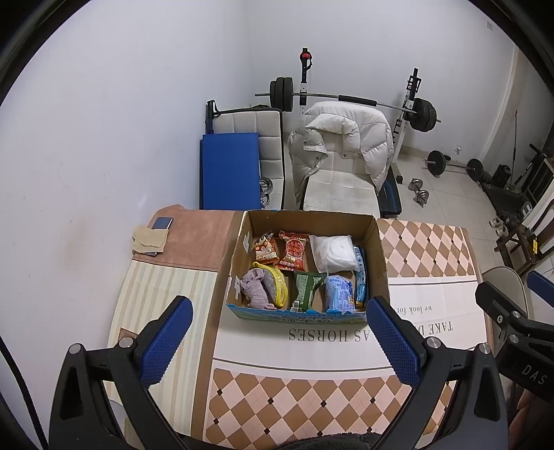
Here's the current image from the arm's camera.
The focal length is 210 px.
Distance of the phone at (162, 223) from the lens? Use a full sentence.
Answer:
From where the picture was taken, the phone at (162, 223) is about 69.4 cm away.
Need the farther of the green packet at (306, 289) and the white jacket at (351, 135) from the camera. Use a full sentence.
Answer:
Of the two, the green packet at (306, 289) and the white jacket at (351, 135), the farther is the white jacket.
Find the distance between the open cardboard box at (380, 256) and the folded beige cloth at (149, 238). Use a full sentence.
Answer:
Taking depth into account, the open cardboard box at (380, 256) and the folded beige cloth at (149, 238) are 72.4 cm apart.
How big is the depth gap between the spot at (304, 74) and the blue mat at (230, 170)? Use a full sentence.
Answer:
The spot at (304, 74) sits deeper in the scene than the blue mat at (230, 170), by 40.0 cm.
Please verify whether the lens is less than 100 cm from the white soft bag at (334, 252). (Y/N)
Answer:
Y
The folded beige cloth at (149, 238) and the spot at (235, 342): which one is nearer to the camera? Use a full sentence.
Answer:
From the camera's viewpoint, the closer of the folded beige cloth at (149, 238) and the spot at (235, 342) is the spot at (235, 342).
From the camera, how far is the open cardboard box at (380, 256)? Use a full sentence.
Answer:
The picture puts the open cardboard box at (380, 256) at a depth of 48.1 cm.
